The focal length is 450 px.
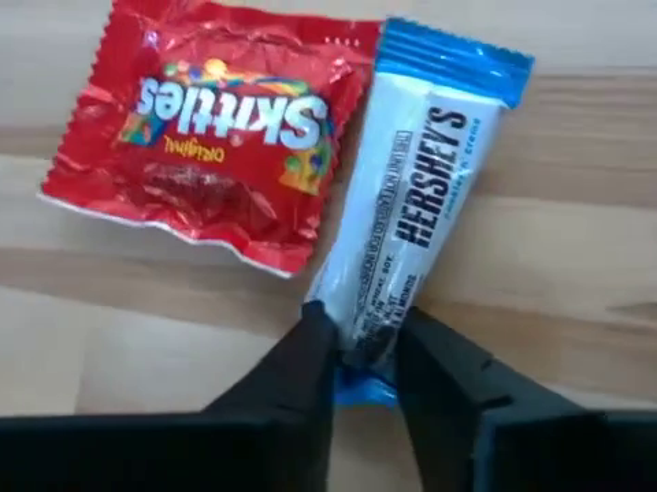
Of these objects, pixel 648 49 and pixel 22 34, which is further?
pixel 22 34

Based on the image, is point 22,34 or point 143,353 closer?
point 143,353

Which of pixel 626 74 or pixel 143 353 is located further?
pixel 143 353

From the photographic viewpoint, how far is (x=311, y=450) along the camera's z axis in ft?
0.197

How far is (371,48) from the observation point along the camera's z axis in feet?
0.376

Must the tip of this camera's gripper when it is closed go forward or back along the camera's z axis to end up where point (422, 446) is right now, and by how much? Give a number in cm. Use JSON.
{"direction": "back", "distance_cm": 2.5}

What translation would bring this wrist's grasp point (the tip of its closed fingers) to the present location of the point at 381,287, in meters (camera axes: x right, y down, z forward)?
(0.000, -0.010, -0.018)

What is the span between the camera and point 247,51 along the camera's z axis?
0.404ft

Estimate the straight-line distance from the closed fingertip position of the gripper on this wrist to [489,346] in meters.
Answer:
0.029

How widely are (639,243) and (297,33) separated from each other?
0.101m

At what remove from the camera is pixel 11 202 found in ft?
0.483

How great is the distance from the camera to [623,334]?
102 millimetres

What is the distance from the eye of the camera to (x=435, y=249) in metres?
0.088

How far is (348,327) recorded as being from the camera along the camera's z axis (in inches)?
3.71

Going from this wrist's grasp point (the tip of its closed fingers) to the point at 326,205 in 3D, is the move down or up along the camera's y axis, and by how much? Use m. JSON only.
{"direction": "up", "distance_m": 0.029}

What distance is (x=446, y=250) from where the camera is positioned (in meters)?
0.113

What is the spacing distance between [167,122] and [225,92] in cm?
1.8

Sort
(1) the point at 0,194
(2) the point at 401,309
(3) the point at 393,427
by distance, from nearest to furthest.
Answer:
(2) the point at 401,309, (3) the point at 393,427, (1) the point at 0,194

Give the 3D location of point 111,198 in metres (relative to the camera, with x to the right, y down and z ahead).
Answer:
(-0.062, -0.013, 0.126)

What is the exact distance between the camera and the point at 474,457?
6.2 centimetres

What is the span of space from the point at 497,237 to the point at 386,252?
3.7 cm

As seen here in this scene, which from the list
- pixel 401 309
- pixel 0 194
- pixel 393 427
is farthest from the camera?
pixel 0 194

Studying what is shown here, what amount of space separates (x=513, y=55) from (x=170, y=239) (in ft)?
0.332

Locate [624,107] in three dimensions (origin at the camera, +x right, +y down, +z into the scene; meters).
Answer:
(0.072, -0.034, 0.107)

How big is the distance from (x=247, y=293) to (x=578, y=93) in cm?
10.0

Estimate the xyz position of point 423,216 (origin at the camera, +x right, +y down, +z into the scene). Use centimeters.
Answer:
(1.9, -0.6, 8.7)

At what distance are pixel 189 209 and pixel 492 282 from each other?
8.2 centimetres
